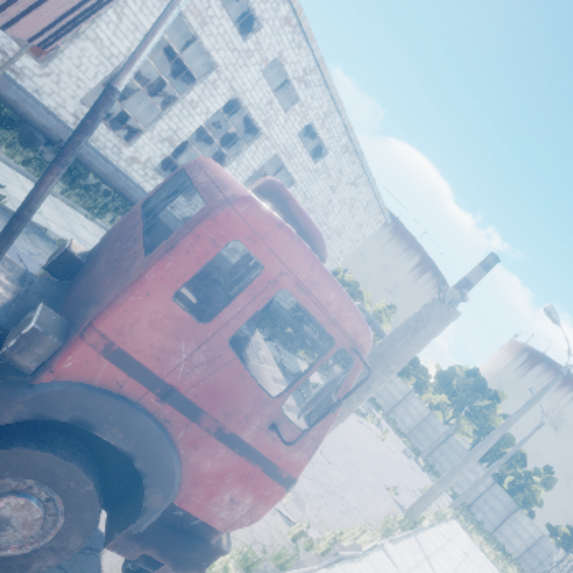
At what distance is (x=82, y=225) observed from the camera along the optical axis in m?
15.7

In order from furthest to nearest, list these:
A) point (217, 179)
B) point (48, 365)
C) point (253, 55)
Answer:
point (253, 55), point (217, 179), point (48, 365)

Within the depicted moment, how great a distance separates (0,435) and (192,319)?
1.70 m

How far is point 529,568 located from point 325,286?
49335 millimetres

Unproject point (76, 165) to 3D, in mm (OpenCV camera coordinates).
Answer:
(-7205, -4171, 19986)

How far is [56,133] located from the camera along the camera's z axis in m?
16.9

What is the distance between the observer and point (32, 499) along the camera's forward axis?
13.8ft

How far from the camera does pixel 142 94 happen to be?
4037cm

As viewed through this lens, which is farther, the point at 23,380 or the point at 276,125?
the point at 276,125

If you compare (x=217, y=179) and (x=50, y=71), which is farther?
(x=50, y=71)

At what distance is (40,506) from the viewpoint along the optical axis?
4.25m

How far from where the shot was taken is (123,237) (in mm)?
5380

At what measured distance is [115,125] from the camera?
86.7 feet

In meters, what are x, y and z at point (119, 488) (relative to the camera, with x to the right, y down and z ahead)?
(-1.47, 1.83, 4.83)

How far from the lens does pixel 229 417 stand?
4.33m

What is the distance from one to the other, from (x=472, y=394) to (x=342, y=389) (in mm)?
47980

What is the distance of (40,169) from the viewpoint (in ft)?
53.1

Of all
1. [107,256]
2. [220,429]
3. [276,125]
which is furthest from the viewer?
[276,125]

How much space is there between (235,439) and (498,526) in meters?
48.4

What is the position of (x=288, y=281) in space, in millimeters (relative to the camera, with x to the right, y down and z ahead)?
(36, -24, 4106)

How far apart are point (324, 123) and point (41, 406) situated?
27.6 meters

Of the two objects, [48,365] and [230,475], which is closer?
[48,365]

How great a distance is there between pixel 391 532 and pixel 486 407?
36.8 m
